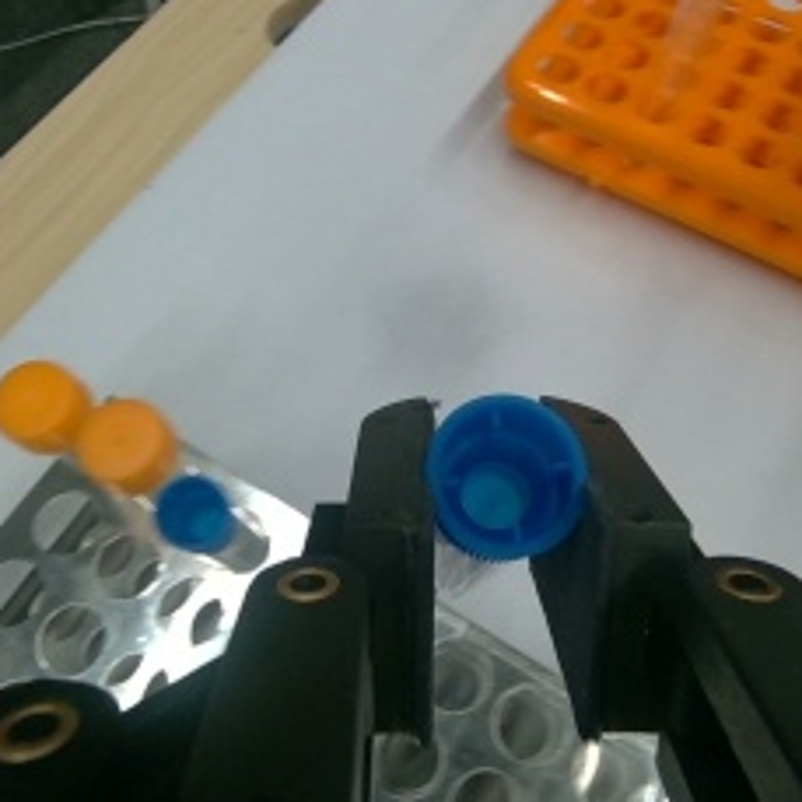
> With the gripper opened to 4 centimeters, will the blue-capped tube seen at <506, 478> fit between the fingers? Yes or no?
yes
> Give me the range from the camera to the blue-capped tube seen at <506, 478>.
roughly 84 millimeters
